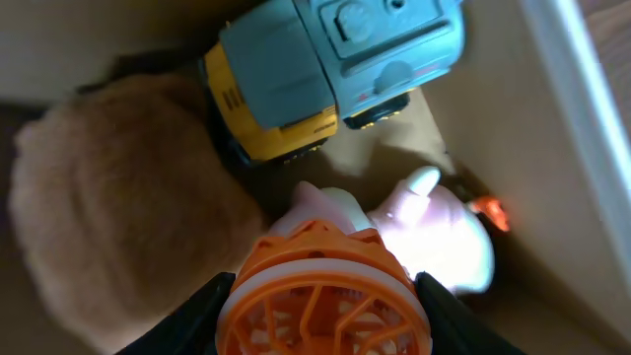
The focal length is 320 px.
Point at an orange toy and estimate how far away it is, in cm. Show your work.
Position in the image: (322, 300)
Endpoints: (233, 287), (413, 287)
Span in pixels = 413 - 233 = 180 px
Physical span ≈ 4.1 cm
Depth = focal length * physical span / span in pixels = 320 * 4.1 / 180 = 7.3 cm
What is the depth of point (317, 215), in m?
0.122
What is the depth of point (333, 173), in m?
0.177
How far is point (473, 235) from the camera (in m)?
0.137
